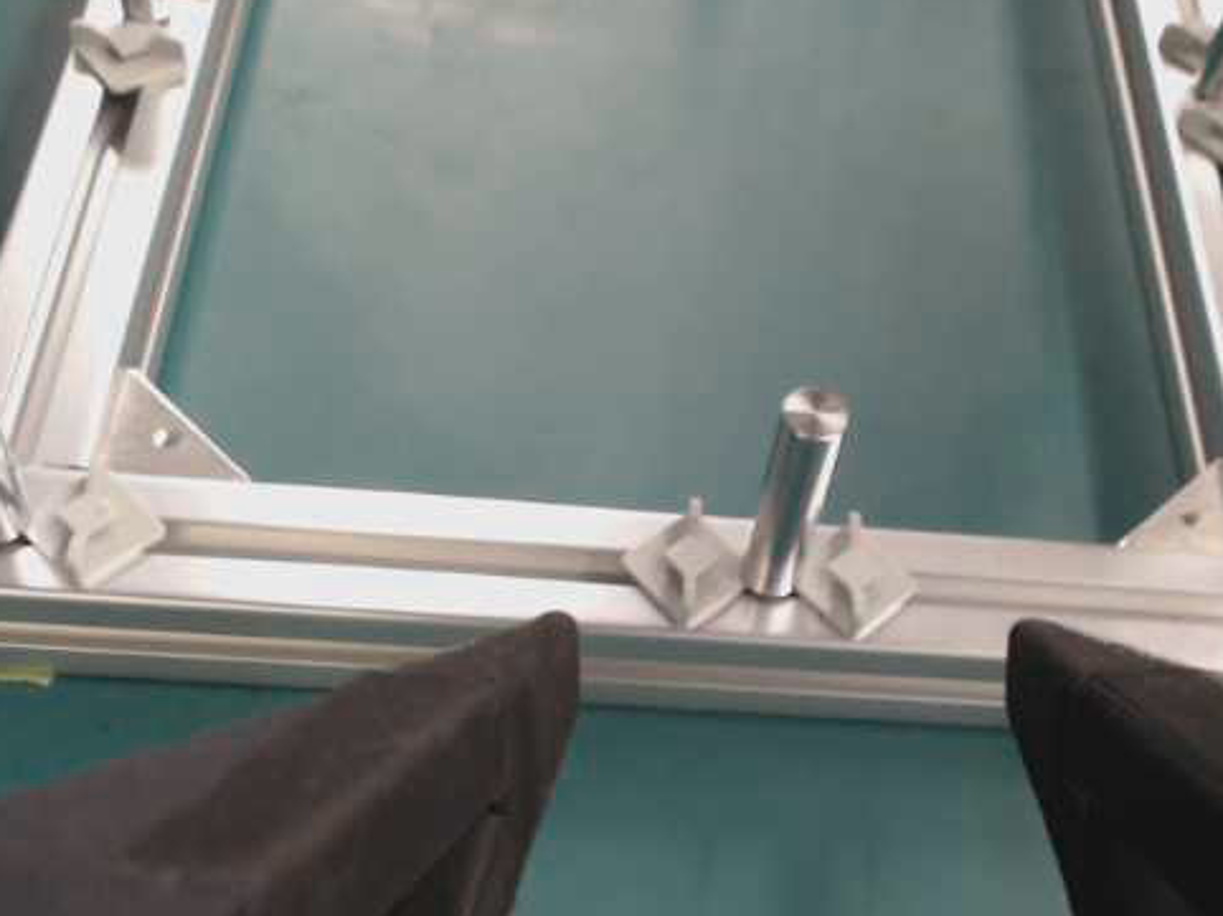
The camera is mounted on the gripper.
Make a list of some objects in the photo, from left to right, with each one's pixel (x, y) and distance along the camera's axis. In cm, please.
- gray plastic clip: [110, 529], 31.0 cm
- gray plastic clip: [133, 57], 37.8 cm
- gray plastic clip: [686, 569], 32.0 cm
- metal cylindrical peg: [803, 455], 28.7 cm
- gray plastic clip: [853, 584], 32.3 cm
- gray plastic clip: [1183, 46], 43.7 cm

